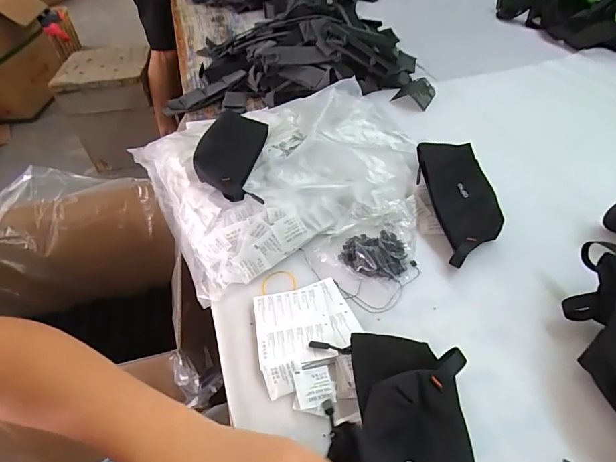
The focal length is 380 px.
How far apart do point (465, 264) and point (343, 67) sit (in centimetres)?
54.3

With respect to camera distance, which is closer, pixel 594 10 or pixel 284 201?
pixel 284 201

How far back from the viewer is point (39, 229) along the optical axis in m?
0.903

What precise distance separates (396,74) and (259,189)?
1.829 feet

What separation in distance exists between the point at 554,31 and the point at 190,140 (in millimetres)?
1193

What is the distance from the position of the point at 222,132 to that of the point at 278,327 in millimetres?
343

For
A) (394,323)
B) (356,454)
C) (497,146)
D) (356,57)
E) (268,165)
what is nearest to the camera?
(356,454)

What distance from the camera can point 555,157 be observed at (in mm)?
725

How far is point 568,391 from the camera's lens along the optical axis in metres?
0.409

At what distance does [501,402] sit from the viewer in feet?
1.333

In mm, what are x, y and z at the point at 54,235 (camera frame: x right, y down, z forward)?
(-610, 10, 907)

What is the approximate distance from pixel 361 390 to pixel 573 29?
130.4 centimetres

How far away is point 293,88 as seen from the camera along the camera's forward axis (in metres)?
0.887

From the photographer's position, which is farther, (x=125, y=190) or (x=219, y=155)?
(x=125, y=190)

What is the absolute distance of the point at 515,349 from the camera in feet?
1.462

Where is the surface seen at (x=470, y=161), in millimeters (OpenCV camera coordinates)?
(256, -110, 594)

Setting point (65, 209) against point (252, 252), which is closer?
point (252, 252)

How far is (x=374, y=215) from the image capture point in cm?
57.6

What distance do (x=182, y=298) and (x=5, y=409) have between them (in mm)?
401

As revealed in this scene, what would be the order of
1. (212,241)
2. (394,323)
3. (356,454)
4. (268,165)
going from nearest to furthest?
(356,454) → (394,323) → (212,241) → (268,165)

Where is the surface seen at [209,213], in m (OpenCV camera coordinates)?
(-0.142, -0.026, 0.544)

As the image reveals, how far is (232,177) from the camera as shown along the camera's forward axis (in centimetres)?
55.1

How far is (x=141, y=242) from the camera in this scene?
98.5 centimetres
